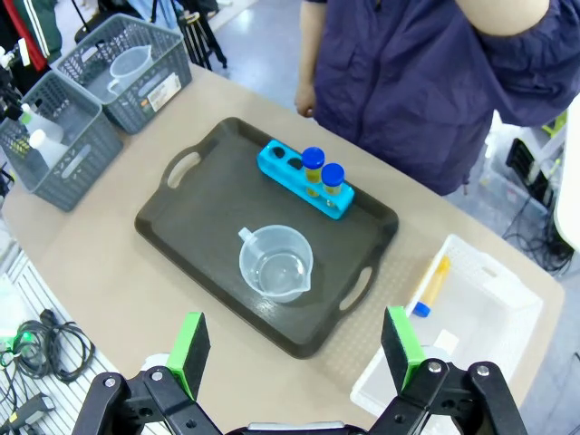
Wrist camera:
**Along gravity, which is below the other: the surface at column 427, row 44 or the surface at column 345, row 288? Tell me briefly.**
The surface at column 345, row 288 is lower.

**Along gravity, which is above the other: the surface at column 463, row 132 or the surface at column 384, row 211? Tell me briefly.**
It's the surface at column 463, row 132.

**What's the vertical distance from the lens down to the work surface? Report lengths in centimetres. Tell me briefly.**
It's 52.9 centimeters up.

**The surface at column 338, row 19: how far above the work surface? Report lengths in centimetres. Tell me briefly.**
Its height is 19.4 centimeters.

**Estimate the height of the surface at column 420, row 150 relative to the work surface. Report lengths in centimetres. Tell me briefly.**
It's 3.5 centimeters up.

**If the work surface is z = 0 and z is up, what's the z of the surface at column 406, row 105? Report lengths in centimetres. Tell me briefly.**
It's 12.0 centimeters up.

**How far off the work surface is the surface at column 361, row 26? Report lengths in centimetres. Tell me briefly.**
Its height is 20.5 centimeters.

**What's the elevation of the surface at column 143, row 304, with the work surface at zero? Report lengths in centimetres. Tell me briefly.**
Its height is 0.0 centimeters.

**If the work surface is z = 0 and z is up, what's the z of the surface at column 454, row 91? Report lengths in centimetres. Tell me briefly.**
Its height is 17.8 centimeters.

